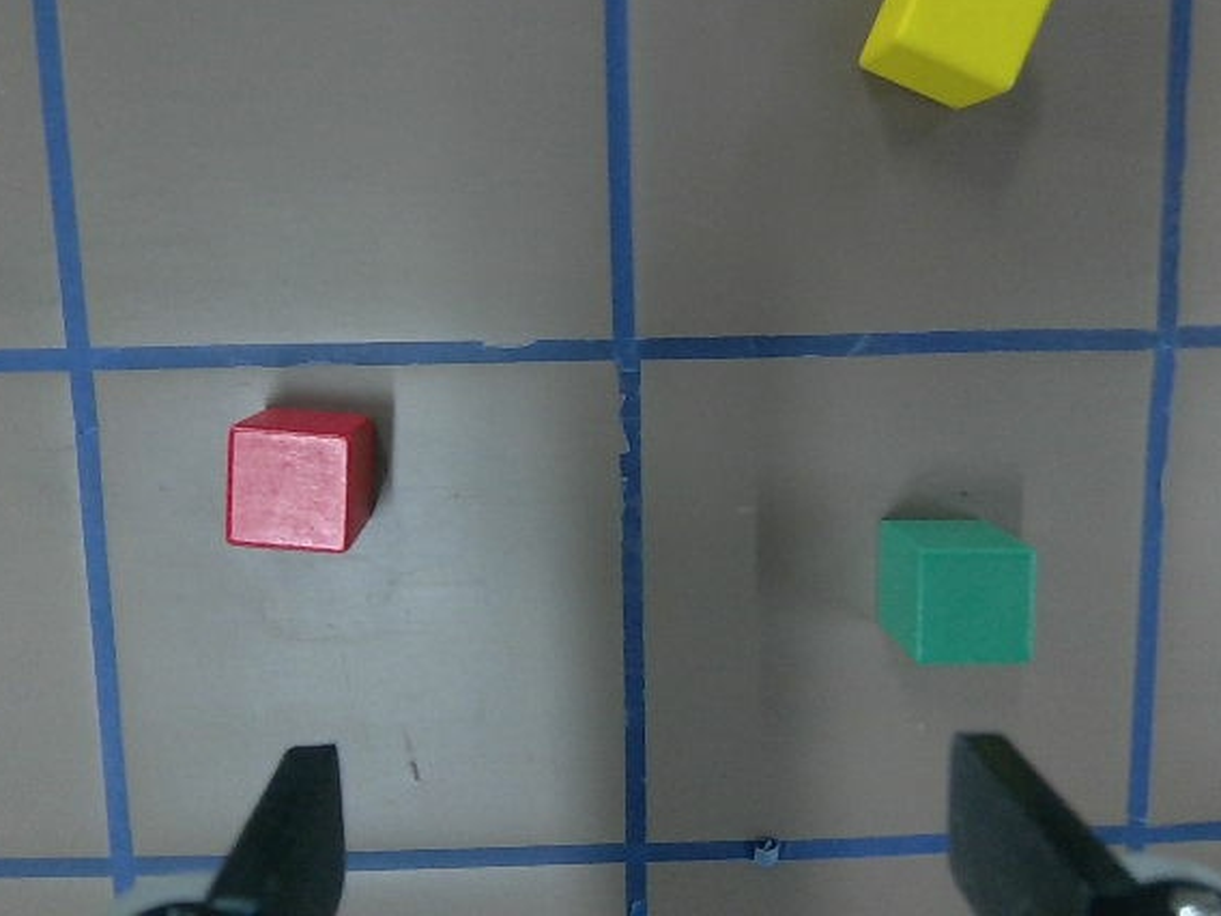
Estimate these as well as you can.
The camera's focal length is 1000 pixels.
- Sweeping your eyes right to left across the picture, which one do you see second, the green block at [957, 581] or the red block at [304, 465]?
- the red block
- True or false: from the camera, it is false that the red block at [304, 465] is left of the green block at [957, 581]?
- false
